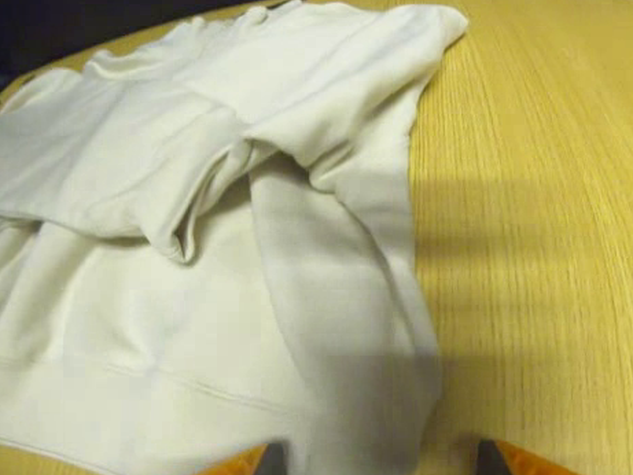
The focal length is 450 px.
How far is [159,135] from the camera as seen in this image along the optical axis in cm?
25.9

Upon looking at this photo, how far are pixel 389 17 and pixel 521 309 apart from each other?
27.8cm

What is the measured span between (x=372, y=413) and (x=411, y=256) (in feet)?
0.261

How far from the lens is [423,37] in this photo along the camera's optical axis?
0.264m

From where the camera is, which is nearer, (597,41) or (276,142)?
(276,142)

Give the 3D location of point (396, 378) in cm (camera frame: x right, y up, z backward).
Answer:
(2.9, -6.0, -15.4)

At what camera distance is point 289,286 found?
7.26 inches

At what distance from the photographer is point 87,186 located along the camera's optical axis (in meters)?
0.245

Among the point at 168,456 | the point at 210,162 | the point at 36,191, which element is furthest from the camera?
the point at 36,191

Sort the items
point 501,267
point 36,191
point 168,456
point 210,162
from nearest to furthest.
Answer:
point 168,456 → point 501,267 → point 210,162 → point 36,191

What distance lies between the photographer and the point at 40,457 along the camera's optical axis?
0.163 meters

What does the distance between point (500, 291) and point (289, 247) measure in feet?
0.319

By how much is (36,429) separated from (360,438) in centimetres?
16.8

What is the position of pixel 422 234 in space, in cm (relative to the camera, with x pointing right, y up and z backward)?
(5.0, 0.2, -20.6)

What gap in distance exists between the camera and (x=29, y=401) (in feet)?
0.604

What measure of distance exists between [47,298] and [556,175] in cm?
29.8

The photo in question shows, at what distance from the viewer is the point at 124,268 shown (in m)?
0.231

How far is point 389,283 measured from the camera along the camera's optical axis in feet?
0.590

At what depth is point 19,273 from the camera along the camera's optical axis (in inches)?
9.16

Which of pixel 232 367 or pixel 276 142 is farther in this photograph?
pixel 276 142

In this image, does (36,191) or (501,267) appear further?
(36,191)

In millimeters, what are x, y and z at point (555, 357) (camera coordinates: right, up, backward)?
(94, -53, -149)

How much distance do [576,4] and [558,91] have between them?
24.7 centimetres
